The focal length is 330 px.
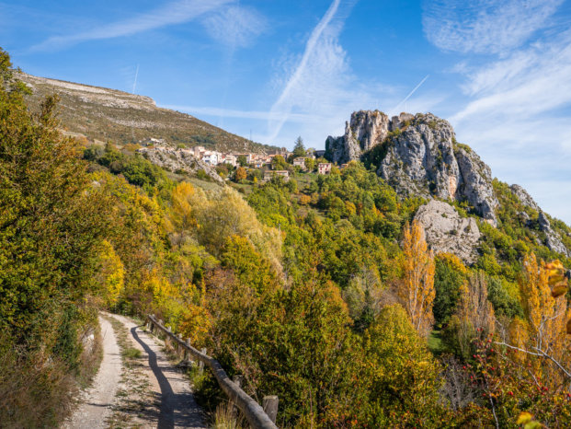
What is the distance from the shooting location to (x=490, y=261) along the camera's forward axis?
66023mm

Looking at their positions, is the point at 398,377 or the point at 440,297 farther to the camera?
the point at 440,297

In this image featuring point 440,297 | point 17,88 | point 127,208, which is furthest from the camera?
point 440,297

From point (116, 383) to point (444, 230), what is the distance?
74.5 meters

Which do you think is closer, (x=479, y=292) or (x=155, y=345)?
(x=155, y=345)

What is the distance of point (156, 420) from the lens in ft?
23.3

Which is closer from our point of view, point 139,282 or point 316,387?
point 316,387

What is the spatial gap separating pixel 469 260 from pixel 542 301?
4678cm

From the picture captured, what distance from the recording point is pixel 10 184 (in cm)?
777

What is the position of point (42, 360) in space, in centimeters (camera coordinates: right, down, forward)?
(-513, 308, 728)

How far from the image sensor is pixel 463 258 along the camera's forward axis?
225 ft

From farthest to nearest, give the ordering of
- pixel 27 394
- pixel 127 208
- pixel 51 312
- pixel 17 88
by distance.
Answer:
pixel 127 208 > pixel 17 88 > pixel 51 312 > pixel 27 394

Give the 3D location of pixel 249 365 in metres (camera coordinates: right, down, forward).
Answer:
(-0.67, 2.88, 6.40)

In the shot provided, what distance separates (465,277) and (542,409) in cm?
5124

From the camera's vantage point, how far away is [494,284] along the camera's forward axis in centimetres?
4304

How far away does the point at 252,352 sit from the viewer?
264 inches

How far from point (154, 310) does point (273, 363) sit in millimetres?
20298

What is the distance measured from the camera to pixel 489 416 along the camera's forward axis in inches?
234

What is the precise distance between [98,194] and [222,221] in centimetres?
2397

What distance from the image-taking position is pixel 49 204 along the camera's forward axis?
8.45m

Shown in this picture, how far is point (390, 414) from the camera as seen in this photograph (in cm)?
579

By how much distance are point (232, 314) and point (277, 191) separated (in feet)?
217

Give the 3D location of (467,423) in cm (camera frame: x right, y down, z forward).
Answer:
(341, 390, 614)
